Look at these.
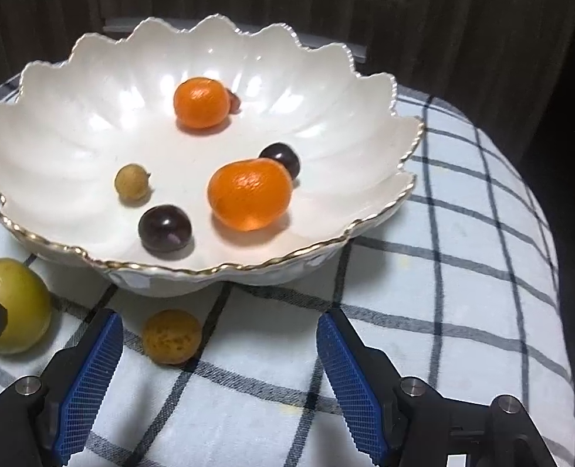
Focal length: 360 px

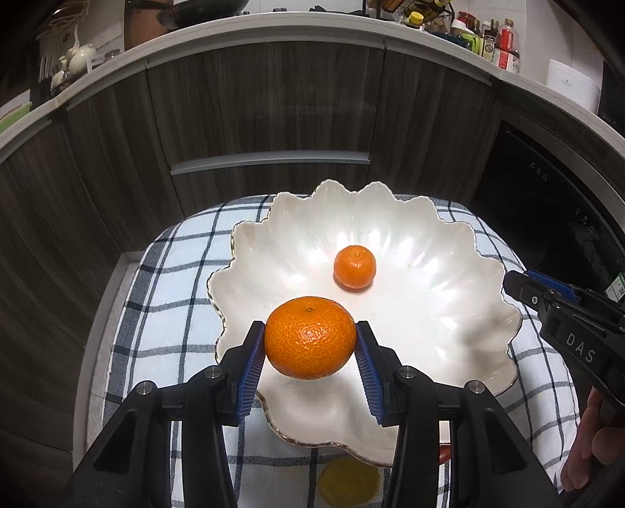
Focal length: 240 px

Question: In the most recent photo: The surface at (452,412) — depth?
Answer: 5.8 centimeters

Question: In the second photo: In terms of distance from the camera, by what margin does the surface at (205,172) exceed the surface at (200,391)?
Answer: 54.6 centimeters

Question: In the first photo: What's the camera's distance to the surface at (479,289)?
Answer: 20.8 centimeters

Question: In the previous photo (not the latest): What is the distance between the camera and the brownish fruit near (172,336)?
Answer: 14.7 centimeters

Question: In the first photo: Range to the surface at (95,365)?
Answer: 8.6 centimeters

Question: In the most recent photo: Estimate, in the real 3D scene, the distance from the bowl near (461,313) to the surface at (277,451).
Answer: 22.7 centimeters

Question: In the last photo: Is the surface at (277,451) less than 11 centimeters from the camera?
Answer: no

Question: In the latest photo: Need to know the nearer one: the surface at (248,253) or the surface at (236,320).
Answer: the surface at (236,320)

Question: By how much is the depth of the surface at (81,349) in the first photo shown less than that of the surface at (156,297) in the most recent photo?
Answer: 15.2 centimeters

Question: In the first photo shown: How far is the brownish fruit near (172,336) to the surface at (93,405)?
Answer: 6.6 centimeters

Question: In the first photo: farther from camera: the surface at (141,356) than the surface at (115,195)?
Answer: no

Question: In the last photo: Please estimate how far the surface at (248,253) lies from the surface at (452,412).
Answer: 20.3 centimeters

